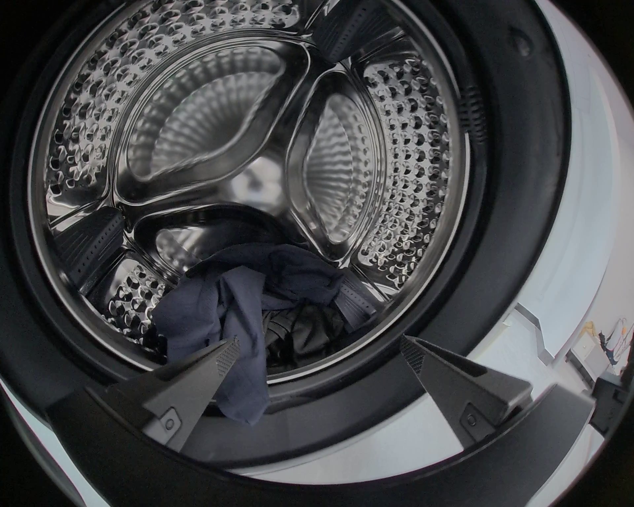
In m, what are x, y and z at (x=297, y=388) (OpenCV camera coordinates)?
(-0.018, 0.131, 0.137)

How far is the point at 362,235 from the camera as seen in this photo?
1.219ft

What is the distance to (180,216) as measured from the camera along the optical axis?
0.228 metres

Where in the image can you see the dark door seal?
(516,197)

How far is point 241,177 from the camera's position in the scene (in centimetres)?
22.6

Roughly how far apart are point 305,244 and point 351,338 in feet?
0.632

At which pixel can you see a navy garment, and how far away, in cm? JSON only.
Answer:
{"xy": [224, 310], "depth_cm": 16.5}

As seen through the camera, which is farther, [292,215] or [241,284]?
[292,215]

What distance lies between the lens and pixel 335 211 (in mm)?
339

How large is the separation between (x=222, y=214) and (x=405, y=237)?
316 mm

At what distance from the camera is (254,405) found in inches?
4.38

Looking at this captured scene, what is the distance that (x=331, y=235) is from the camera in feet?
1.194

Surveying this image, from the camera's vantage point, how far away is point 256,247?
10.38 inches

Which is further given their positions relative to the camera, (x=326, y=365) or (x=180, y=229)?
(x=180, y=229)

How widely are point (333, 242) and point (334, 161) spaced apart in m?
0.167

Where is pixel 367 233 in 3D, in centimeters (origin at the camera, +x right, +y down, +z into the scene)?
(11.3, -4.0, 36.6)

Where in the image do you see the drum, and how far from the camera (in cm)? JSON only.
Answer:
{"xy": [263, 132], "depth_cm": 20.8}

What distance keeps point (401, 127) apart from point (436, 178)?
105mm

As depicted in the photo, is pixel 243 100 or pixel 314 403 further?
pixel 243 100

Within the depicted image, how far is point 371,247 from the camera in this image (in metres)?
0.357
